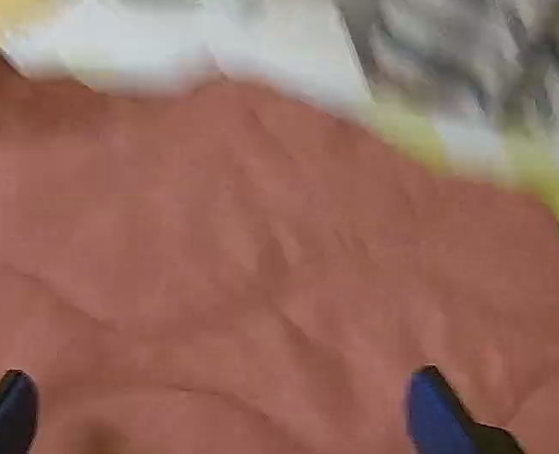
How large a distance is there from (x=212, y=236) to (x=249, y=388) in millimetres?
73

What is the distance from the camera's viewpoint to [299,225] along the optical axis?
0.23 metres

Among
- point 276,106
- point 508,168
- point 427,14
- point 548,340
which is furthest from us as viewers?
point 427,14

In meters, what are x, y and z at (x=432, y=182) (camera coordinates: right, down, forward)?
(0.081, -0.024, 0.271)

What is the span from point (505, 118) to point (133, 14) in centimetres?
58.1

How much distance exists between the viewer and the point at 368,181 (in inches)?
10.39

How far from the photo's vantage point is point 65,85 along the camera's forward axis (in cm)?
28.9

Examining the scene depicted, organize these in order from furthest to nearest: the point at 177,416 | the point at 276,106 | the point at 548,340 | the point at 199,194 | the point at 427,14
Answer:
the point at 427,14 → the point at 276,106 → the point at 199,194 → the point at 548,340 → the point at 177,416

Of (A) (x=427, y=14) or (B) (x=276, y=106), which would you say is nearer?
(B) (x=276, y=106)

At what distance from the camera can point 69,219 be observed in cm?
21.6

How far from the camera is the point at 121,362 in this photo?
0.565 feet

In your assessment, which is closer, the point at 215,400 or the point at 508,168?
the point at 215,400

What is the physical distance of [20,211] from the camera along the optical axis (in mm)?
215

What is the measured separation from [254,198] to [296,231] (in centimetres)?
2.7

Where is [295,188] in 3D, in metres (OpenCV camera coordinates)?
(0.008, -0.019, 0.252)

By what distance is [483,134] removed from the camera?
1.222 feet

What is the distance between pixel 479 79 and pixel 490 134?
0.40m

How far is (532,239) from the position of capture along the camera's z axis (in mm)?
249

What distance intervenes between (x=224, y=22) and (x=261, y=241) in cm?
66.3

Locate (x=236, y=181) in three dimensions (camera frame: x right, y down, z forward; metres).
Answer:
(-0.020, -0.022, 0.249)

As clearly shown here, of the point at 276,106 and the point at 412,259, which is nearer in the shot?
the point at 412,259

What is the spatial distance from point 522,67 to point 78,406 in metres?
0.63

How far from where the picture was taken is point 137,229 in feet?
0.72
